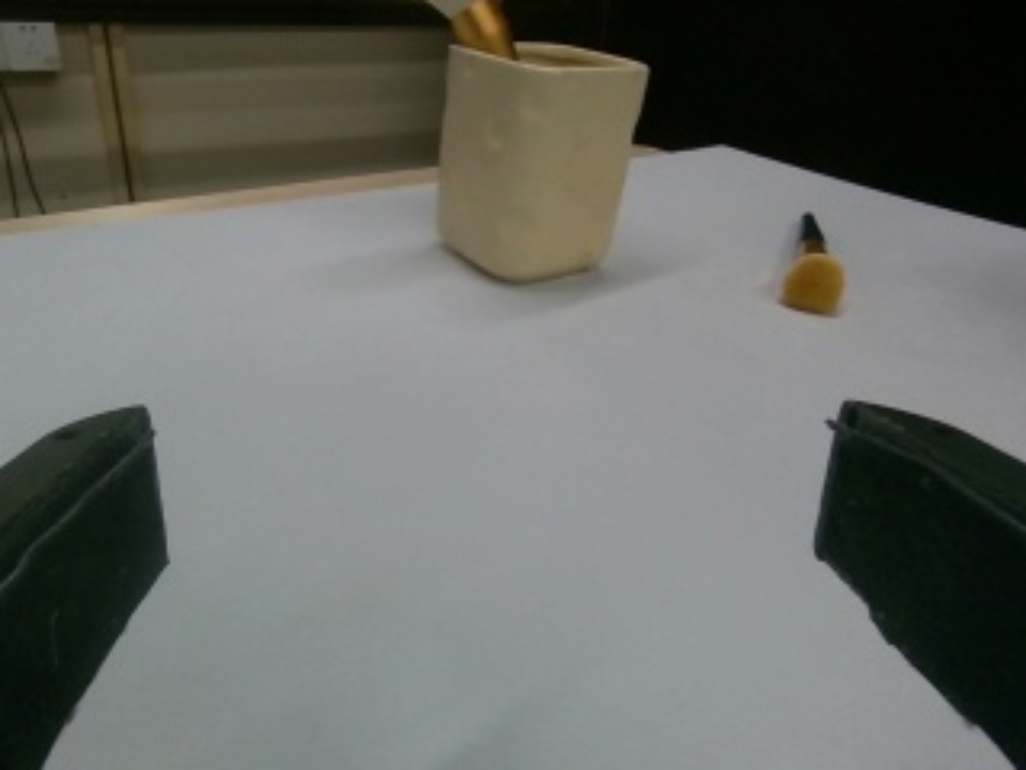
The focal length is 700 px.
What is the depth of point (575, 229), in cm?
36.5
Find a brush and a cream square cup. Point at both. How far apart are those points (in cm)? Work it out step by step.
Brush: at (812, 280), depth: about 36.9 cm
Cream square cup: at (540, 110), depth: about 32.0 cm
Offset in the image plane: about 16.9 cm
Depth offset = 36.9 - 32.0 = 4.9 cm
Straight-line distance = sqrt(offset in the image plane^2 + depth offset^2) = sqrt(16.9^2 + 4.9^2) = 17.6 cm
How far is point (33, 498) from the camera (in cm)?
6.8
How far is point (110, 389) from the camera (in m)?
0.268
